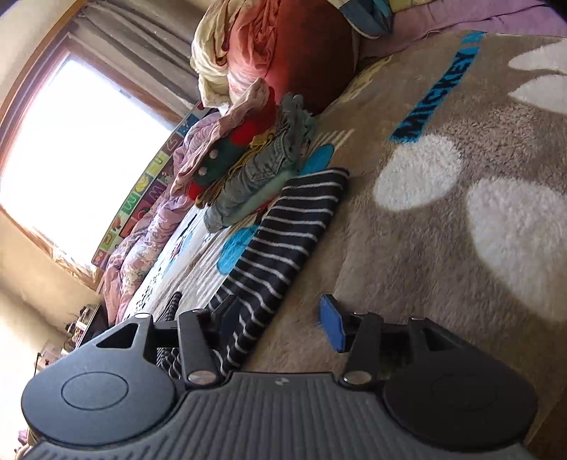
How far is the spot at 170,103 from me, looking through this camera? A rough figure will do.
Depth: 158 cm.
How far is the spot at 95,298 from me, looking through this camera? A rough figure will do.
Depth: 183 cm.
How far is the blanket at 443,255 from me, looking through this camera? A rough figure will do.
Depth: 11 cm.
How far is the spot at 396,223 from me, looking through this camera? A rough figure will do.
Depth: 15 cm.
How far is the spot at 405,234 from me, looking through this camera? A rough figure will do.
Depth: 13 cm.
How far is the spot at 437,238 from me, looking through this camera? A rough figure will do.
Depth: 12 cm.
